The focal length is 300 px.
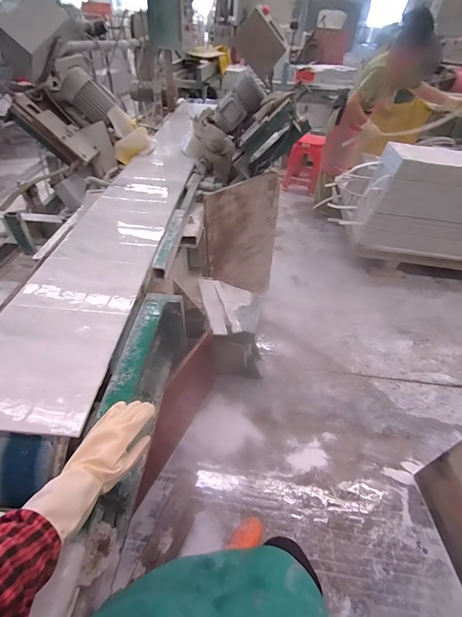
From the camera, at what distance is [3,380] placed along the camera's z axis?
0.568 meters

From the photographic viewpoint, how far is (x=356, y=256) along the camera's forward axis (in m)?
2.002

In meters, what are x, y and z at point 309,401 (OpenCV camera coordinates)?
(0.368, 0.437, 1.422)

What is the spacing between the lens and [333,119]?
2255mm

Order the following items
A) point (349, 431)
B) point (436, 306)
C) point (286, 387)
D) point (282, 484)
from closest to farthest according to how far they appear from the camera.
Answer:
point (282, 484)
point (349, 431)
point (286, 387)
point (436, 306)

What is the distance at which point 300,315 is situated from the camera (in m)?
1.841

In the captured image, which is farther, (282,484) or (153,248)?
(282,484)

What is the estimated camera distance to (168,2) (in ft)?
5.452

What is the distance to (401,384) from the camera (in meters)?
1.490

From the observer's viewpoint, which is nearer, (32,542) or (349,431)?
(32,542)

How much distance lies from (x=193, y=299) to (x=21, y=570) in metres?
1.041

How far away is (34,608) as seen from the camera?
388 millimetres

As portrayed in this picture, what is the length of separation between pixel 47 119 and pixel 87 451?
56.50 inches

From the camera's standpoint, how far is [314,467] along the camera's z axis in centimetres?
120.7

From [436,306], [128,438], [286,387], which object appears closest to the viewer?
[128,438]

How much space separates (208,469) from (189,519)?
195 mm

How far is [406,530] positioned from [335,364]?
2.304 feet

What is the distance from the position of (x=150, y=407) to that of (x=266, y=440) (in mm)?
822

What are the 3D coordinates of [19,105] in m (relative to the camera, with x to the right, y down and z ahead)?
(-0.898, -0.861, 1.280)

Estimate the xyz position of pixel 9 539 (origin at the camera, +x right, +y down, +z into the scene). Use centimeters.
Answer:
(-23.4, 24.3, 31.8)

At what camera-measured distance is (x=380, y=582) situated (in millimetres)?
940

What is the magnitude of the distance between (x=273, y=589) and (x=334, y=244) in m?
2.237
